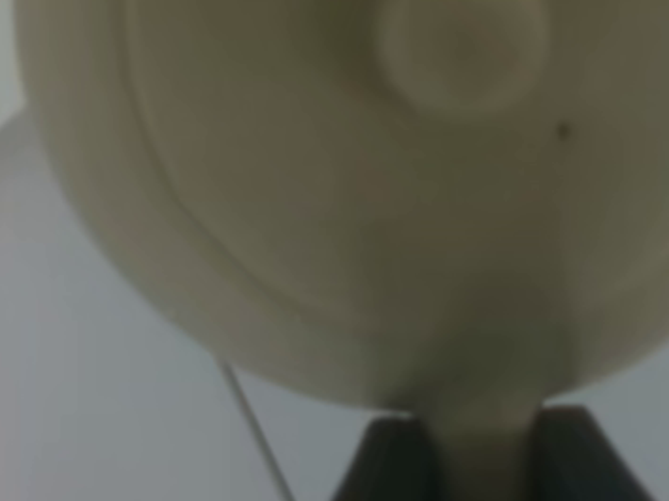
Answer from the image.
Taking depth into account, pixel (587, 445) and pixel (63, 496) are 29.9 centimetres apart.
From where the picture was taken, pixel (136, 483) is about 37.0 centimetres away.
The estimated depth of pixel (637, 422) from the camera is 35.5 centimetres.
Measured point to point, pixel (637, 422) and pixel (136, 483) are 15.7 centimetres apart.
